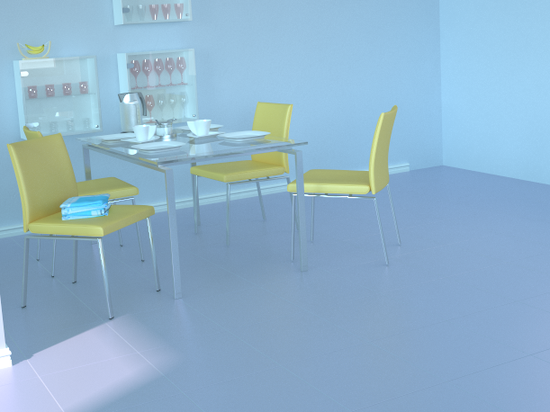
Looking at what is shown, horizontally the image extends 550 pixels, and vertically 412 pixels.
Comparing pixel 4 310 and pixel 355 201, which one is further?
pixel 355 201

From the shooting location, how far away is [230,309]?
10.5ft

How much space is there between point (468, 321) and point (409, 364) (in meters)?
0.45

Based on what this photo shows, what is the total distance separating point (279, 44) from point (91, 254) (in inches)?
80.8

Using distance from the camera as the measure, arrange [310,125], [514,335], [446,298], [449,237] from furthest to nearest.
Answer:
1. [310,125]
2. [449,237]
3. [446,298]
4. [514,335]

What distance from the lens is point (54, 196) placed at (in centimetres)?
341

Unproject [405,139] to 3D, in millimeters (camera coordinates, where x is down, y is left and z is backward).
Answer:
(-496, -970, -6011)

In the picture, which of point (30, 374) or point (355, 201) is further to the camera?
point (355, 201)

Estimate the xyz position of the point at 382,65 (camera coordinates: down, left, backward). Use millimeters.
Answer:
(-1022, -775, -5798)

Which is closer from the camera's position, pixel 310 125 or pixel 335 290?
pixel 335 290

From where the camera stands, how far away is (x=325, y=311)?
315 centimetres

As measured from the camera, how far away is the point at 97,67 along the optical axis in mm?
4731

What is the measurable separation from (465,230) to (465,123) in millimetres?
1867

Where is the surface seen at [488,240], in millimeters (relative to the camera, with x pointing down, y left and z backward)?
(168, -1052, -4050)

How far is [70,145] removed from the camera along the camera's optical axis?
472 centimetres

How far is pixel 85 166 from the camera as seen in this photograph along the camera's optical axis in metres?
4.26

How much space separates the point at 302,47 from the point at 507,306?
2.82 metres

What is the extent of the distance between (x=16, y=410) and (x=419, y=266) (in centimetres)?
194

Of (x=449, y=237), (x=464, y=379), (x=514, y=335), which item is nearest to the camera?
(x=464, y=379)

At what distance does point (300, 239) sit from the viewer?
3647mm

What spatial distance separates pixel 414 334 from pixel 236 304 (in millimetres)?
757

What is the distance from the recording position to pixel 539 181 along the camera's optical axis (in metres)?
5.38

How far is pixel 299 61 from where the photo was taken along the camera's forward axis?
5.44 metres
